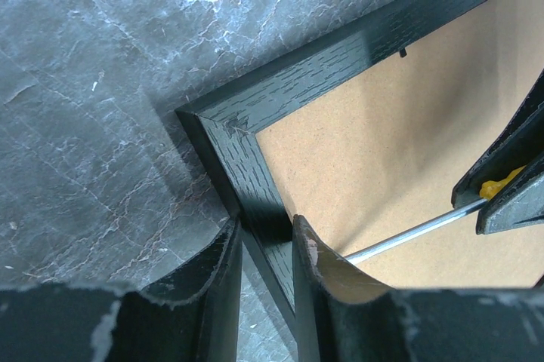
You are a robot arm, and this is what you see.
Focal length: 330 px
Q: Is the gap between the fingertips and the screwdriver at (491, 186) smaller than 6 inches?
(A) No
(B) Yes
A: (B) Yes
